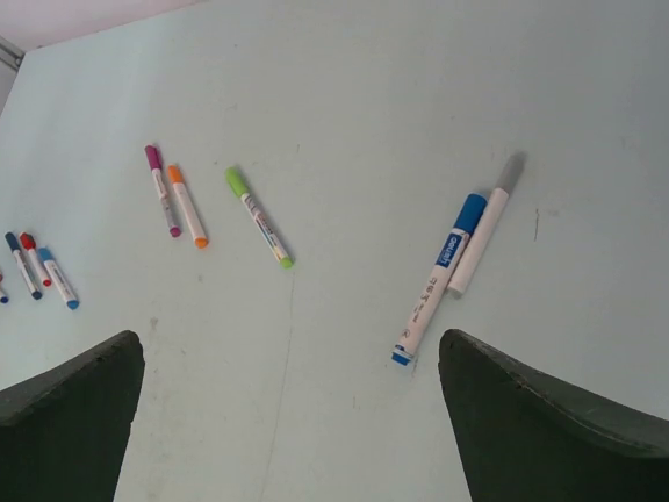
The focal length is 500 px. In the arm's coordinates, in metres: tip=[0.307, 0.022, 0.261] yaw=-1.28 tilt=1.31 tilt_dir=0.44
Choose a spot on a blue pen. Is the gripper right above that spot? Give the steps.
Blue pen: pixel (432, 289)
Spot straight below the gripper: (463, 421)
Gap right in the picture ~ -0.008 m
Gap up in the picture ~ 0.096 m
Picture right, in the arm's axes = (cos(yaw), sin(yaw)) = (cos(-1.28), sin(-1.28)) = (0.287, -0.958)
Picture up, in the arm's axes = (-sin(yaw), cos(yaw)) = (0.958, 0.287)
Move = gap right * picture right + gap up * picture up = -0.008 * (0.287, -0.958) + 0.096 * (0.958, 0.287) = (0.090, 0.035) m
Target = tip + move = (0.307, 0.022) + (0.090, 0.035) = (0.397, 0.057) m
Distance to move = sqrt(0.090**2 + 0.035**2) = 0.097 m
Lined up (within 0.02 m)? 0.097 >= 0.02, so no
